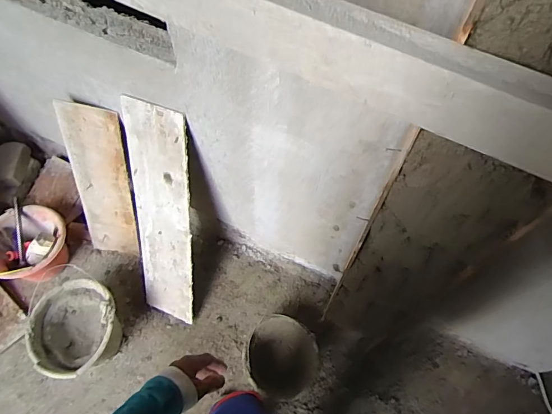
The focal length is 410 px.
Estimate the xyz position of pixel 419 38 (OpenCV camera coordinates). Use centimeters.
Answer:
(12.8, -15.0, 36.7)

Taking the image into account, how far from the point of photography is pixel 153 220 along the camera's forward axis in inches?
49.55

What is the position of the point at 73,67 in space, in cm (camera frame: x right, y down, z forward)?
(-52.4, -36.0, 106.4)

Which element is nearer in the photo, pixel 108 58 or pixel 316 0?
pixel 316 0

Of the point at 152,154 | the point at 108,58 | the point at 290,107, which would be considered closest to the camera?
the point at 290,107

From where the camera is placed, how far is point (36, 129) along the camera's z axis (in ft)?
5.017

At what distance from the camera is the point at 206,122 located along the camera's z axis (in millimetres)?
986

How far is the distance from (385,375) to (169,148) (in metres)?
1.075

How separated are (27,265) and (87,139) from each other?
0.562 meters

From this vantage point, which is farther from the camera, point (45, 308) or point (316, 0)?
point (45, 308)

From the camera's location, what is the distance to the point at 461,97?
0.363 m

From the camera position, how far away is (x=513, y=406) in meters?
1.415

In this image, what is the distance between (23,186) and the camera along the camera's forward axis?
5.076 ft

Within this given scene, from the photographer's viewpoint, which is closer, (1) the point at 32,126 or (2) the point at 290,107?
(2) the point at 290,107

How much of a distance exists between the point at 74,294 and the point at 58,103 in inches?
24.12

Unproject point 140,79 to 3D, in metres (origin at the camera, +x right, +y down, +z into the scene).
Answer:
(-0.316, -0.297, 0.960)

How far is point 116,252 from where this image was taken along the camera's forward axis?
1533 millimetres

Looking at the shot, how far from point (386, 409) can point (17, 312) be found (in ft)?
4.333

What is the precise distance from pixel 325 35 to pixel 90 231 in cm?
133.2

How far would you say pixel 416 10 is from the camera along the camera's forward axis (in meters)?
0.537

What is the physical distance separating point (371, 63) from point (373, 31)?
0.028 metres

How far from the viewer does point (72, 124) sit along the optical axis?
3.704 feet

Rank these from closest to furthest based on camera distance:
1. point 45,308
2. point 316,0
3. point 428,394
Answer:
1. point 316,0
2. point 45,308
3. point 428,394
